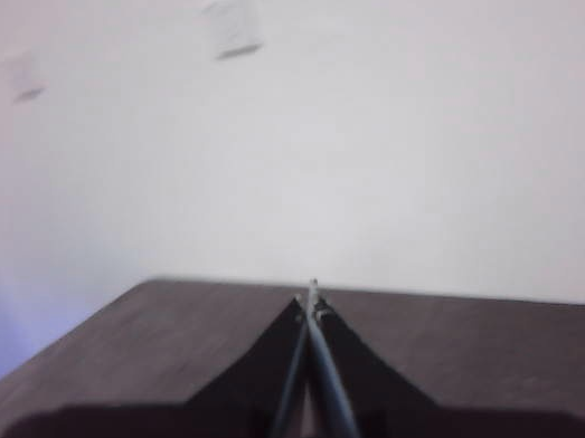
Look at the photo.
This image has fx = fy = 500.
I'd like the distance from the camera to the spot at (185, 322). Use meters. That's 0.96 m.
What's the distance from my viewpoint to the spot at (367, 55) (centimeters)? I'd say 76 cm.
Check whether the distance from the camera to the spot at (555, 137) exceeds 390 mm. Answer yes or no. yes
